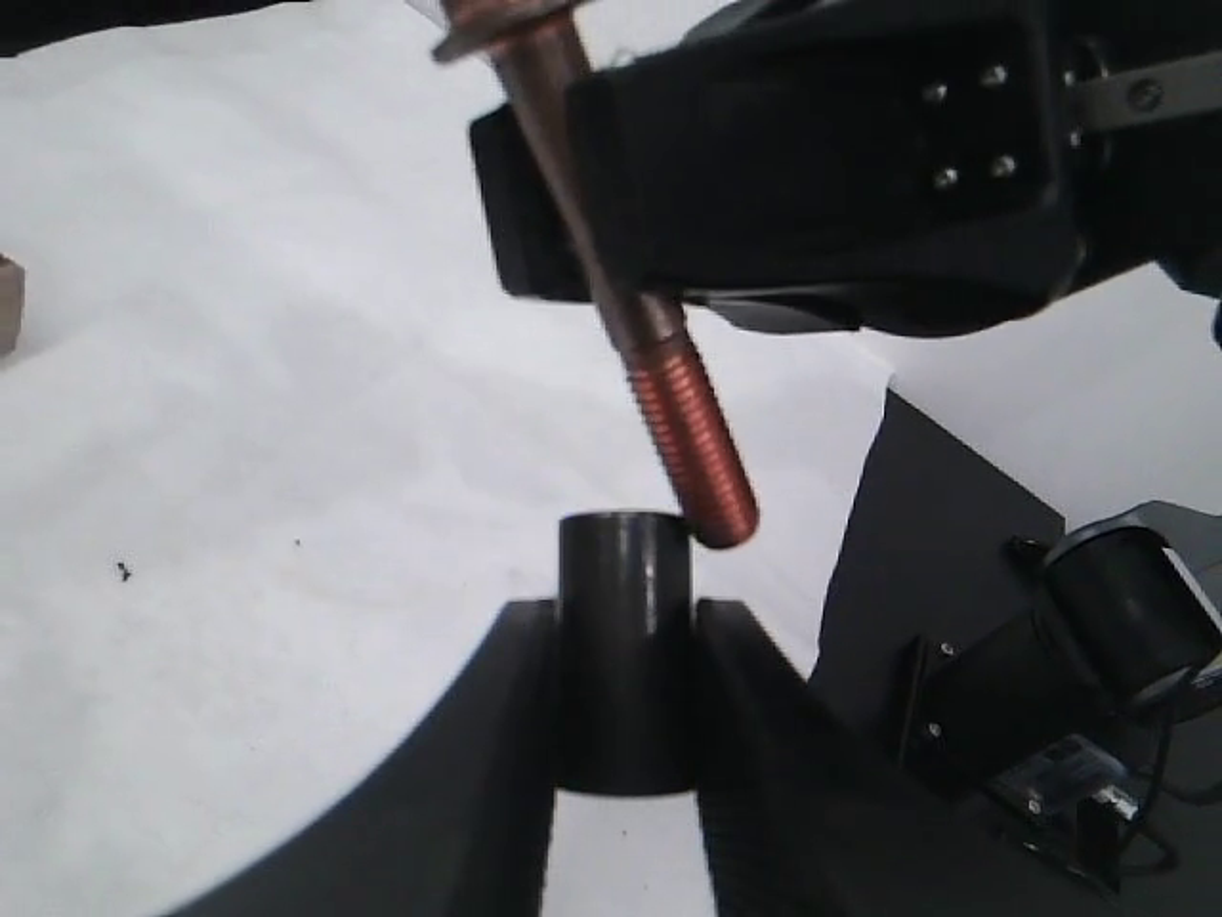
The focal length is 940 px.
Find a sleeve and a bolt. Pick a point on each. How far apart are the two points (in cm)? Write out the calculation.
Sleeve: pixel (627, 650), depth ~ 10.6 cm
Bolt: pixel (684, 434), depth ~ 11.5 cm
Offset in the image plane ~ 2.5 cm
Depth offset = 11.5 - 10.6 = 0.9 cm
Straight-line distance = sqrt(offset in the image plane**2 + depth offset**2) = sqrt(2.5**2 + 0.9**2) = 2.7 cm
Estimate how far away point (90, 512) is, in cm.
39.7
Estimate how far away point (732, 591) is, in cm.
54.8
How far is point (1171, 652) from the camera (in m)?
0.437
